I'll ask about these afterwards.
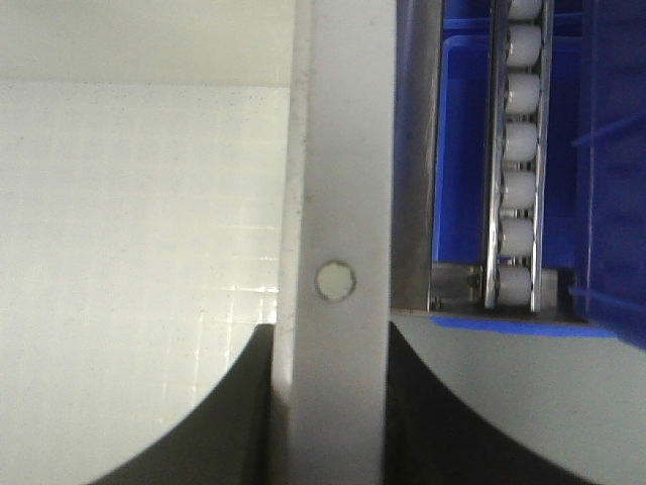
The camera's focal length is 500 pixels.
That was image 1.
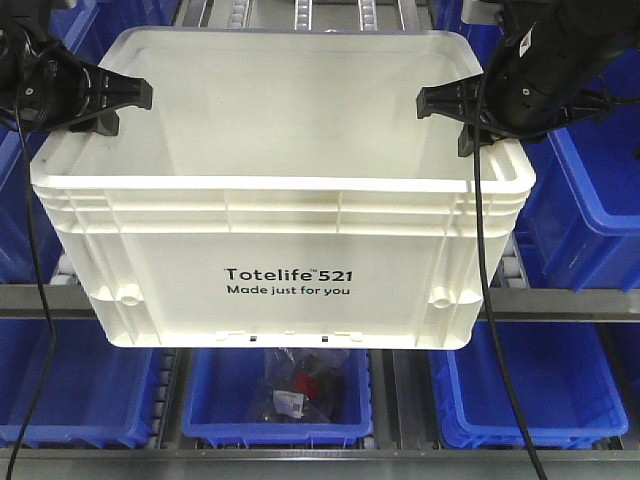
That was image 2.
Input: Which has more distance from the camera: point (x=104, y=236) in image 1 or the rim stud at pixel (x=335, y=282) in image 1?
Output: Point (x=104, y=236) in image 1.
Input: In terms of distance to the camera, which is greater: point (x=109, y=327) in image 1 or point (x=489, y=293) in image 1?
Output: Point (x=489, y=293) in image 1.
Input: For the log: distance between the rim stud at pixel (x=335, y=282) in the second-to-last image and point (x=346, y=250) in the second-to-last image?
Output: 0.5 centimeters.
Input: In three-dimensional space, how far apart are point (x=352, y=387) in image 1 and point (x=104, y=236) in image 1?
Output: 27.0 centimeters.
